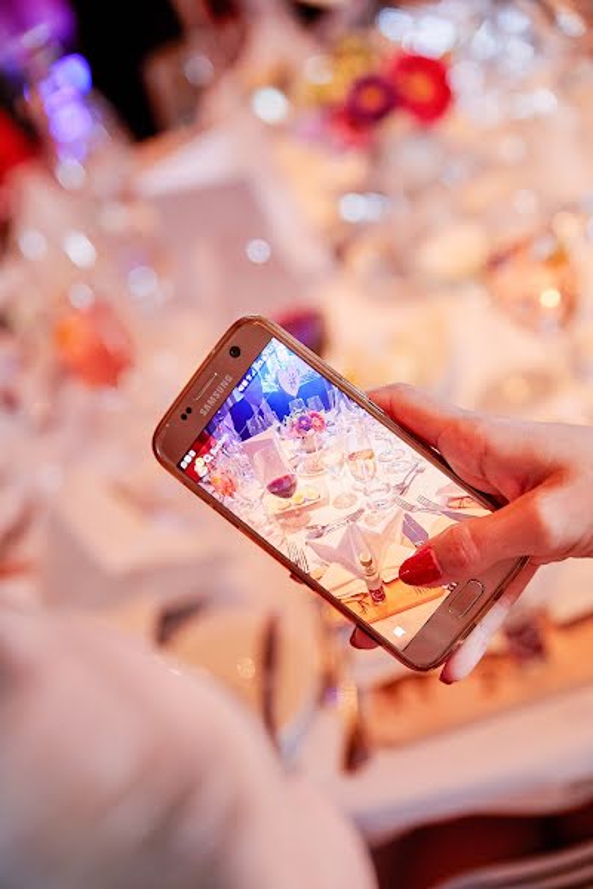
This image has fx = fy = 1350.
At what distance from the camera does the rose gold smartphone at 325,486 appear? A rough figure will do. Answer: 0.50 meters
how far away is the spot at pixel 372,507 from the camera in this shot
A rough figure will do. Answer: 0.51 meters
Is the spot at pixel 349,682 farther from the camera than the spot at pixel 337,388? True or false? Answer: true
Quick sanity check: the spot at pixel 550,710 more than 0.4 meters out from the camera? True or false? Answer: true
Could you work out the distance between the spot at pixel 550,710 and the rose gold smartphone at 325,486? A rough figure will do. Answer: 0.22 meters
